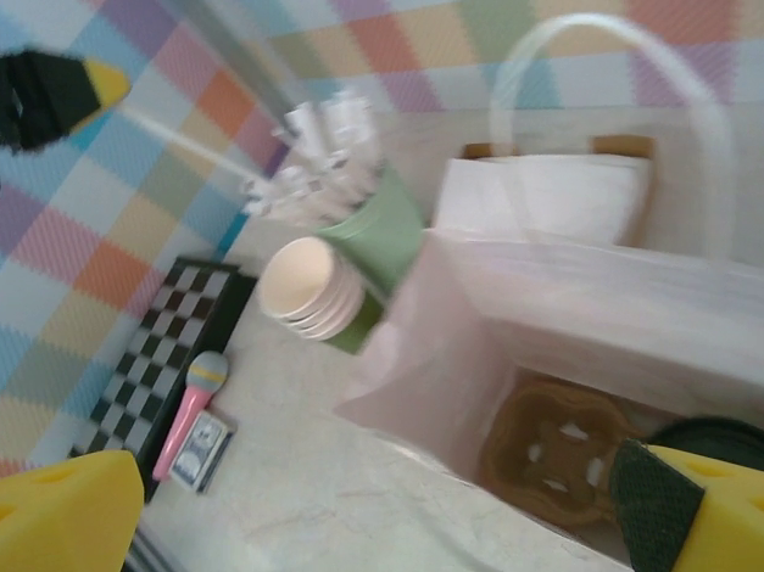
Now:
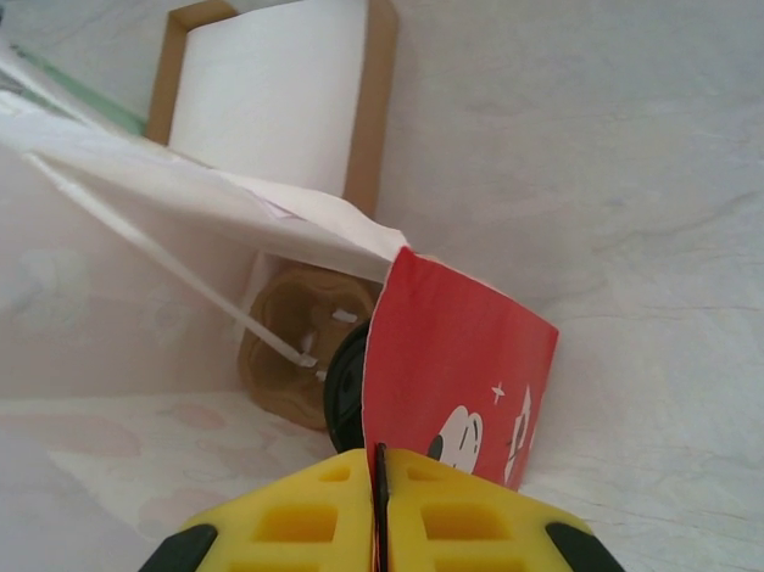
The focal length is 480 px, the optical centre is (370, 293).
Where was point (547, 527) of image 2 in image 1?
on the gripper
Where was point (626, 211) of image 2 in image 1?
out of view
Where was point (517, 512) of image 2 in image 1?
on the gripper
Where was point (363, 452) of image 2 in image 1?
on the gripper
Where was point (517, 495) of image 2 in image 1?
on the gripper
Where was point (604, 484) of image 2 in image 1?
out of view
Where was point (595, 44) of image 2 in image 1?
out of view
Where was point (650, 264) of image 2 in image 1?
out of view
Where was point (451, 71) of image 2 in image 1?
[706, 230]
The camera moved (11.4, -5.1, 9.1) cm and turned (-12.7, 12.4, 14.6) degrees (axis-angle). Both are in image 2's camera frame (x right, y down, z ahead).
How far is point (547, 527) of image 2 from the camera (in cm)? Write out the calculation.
Same point in image 1: it moves with the camera, so can't triangulate
Depth by eye ≈ 6.2 cm
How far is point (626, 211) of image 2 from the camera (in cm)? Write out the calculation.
Same point in image 1: out of view, so can't triangulate
Depth by eye ≈ 31.1 cm
